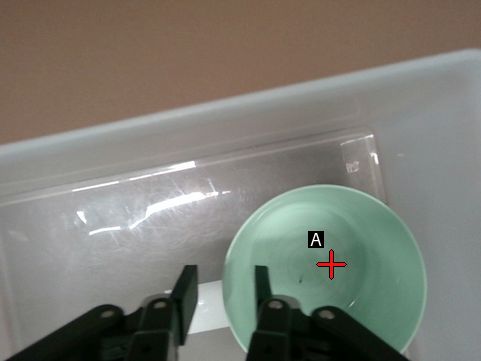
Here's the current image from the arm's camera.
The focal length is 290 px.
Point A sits 9.2 centimeters from the gripper's fingertips.
